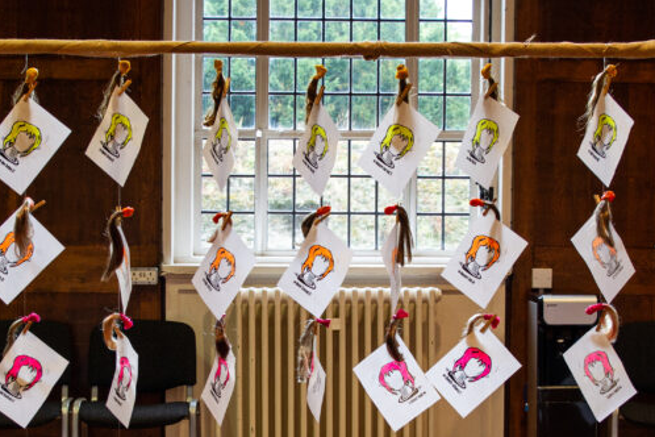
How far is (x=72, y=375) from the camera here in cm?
679

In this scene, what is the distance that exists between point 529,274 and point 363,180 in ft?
3.11

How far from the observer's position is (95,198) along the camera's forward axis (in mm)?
6895

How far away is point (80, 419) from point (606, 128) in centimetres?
279

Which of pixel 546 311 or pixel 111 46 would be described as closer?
pixel 111 46

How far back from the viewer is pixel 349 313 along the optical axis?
6.84 meters

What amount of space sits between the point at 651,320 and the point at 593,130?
2395 millimetres

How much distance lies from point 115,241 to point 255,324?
2176 mm

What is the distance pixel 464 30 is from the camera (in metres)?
7.23

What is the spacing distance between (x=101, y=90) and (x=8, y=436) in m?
1.65

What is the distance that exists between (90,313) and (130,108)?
2.39m

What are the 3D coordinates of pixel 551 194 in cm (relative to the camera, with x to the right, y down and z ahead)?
(105, -11, 693)

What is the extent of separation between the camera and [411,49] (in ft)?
15.6

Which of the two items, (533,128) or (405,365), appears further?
(533,128)

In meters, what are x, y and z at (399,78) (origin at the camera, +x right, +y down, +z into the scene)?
(0.22, -0.43, 4.54)

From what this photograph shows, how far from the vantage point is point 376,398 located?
15.3ft

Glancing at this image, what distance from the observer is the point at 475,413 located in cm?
699

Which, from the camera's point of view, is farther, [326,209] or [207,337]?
[207,337]

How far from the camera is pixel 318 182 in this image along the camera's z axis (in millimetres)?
4579

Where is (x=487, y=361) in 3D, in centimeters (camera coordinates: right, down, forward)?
(51, 45, 466)

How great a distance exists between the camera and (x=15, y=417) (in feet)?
15.0
